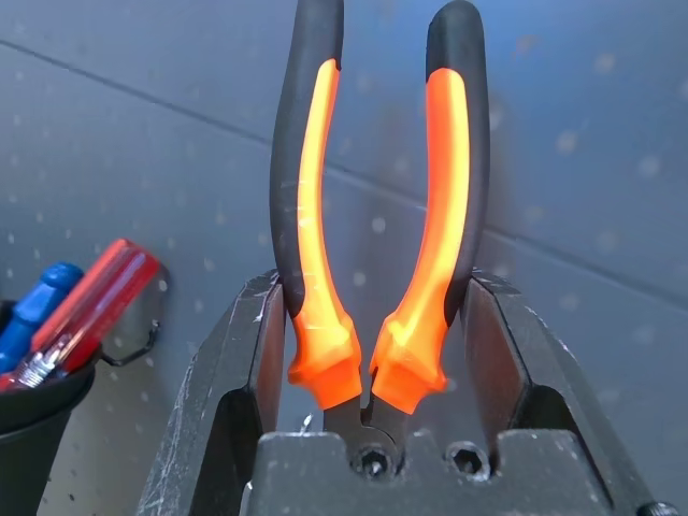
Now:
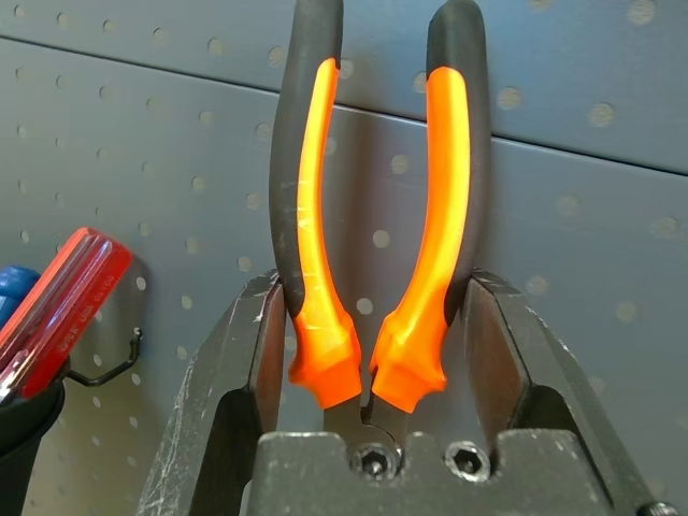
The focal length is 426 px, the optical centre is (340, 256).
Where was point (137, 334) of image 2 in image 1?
[155, 326]
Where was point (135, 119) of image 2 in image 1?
[171, 153]
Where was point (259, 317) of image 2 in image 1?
on the gripper
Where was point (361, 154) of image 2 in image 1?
[349, 208]
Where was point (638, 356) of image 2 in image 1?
hidden
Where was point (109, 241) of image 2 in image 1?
[141, 253]
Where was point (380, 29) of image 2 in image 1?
[371, 115]
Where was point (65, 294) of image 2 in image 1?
[104, 292]
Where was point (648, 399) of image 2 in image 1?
hidden
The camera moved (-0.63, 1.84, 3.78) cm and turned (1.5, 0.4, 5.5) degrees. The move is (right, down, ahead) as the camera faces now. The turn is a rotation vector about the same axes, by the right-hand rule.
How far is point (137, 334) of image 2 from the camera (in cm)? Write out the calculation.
Match in image 1: (155, 326)
Lens distortion: small
Corrected for the turn = (155, 326) rotated by (-1.5, -0.4, -5.5) degrees = (159, 355)
Disparity in x = 159 − 137 = 22 px
Pixels from centre = 159 − 340 = -181 px
Depth = (focal length × move right − pixels from centre × move ahead) / disparity = (426 × (-0.63) − (-181) × 3.78) / 22 = (-268.38 − (-684.18)) / 22 = 415.8 / 22 = 18.9 cm
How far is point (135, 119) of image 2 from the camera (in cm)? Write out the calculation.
Match in image 1: (171, 153)
Lens distortion: small
Corrected for the turn = (171, 153) rotated by (-1.5, -0.4, -5.5) degrees = (160, 181)
Disparity in y = 181 − 119 = 62 px
Pixels from centre = 181 − 256 = -75 px
Depth = (focal length × move down − pixels from centre × move ahead) / disparity = (426 × 1.84 − (-75) × 3.78) / 62 = (783.84 − (-283.5)) / 62 = 1067.34 / 62 = 17.2 cm
